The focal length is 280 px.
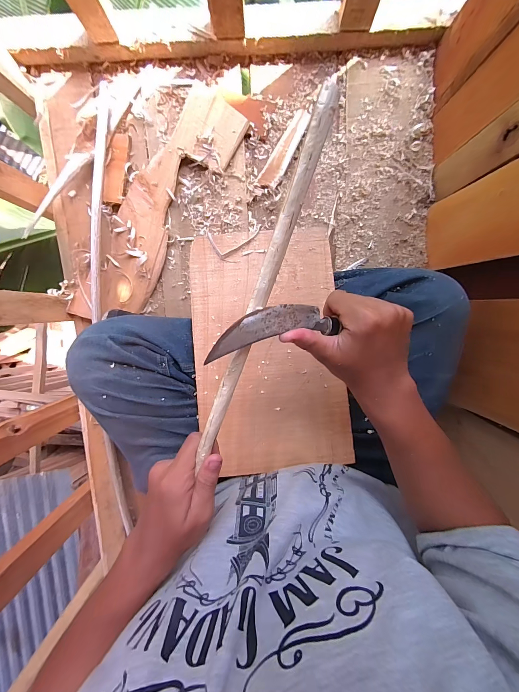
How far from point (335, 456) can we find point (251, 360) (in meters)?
0.169

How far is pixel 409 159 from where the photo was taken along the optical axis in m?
0.511

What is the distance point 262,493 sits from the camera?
318mm

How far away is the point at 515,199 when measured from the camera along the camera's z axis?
1.120 feet

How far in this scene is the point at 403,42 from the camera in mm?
476

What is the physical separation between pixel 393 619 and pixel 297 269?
0.356m

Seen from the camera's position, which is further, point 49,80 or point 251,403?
point 49,80

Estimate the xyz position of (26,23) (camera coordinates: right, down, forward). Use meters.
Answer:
(-0.390, -0.538, 0.476)

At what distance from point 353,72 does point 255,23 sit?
0.180 m

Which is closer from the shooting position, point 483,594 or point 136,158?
point 483,594

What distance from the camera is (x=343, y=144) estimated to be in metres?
0.513

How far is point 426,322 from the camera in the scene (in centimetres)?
35.6

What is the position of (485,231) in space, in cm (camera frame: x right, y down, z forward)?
(30.9, -15.7, 39.0)

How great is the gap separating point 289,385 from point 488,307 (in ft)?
0.968

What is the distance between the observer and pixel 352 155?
514 millimetres

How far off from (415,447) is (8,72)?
32.57 inches

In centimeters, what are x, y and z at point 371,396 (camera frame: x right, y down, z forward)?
(10.3, 4.7, 26.2)

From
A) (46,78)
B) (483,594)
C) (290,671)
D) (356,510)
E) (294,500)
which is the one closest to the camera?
(290,671)

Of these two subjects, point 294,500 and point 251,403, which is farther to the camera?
point 251,403

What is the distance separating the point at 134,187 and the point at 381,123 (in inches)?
17.97

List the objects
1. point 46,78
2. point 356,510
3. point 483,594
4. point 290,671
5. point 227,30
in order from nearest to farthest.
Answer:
1. point 290,671
2. point 483,594
3. point 356,510
4. point 227,30
5. point 46,78

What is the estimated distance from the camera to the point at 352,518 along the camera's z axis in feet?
1.086

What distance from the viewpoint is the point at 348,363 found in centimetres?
24.8
